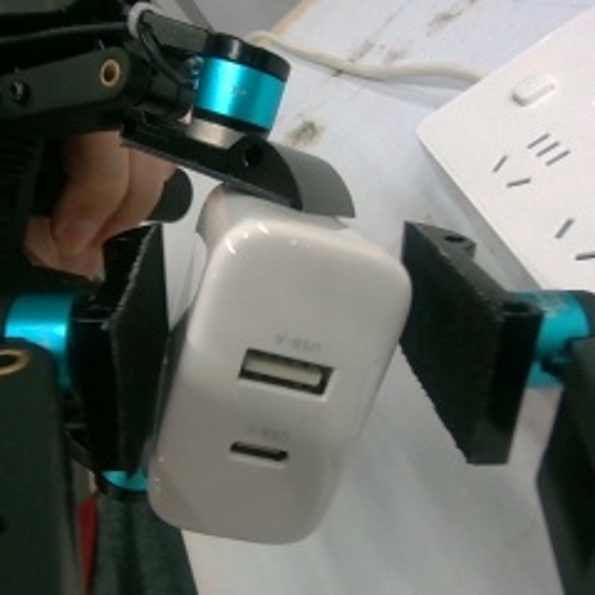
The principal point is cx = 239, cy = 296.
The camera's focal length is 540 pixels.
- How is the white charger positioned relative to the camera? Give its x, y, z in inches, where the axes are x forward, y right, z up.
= (3.5, 0.3, -0.2)
